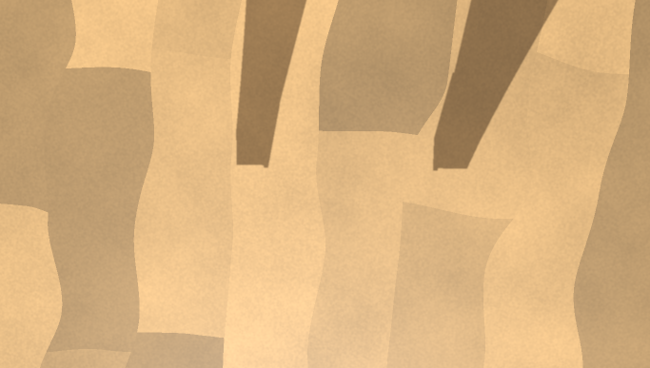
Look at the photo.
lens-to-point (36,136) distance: 17.2 cm
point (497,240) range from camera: 17.3 cm
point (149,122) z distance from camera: 17.1 cm
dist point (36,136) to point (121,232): 3.1 cm
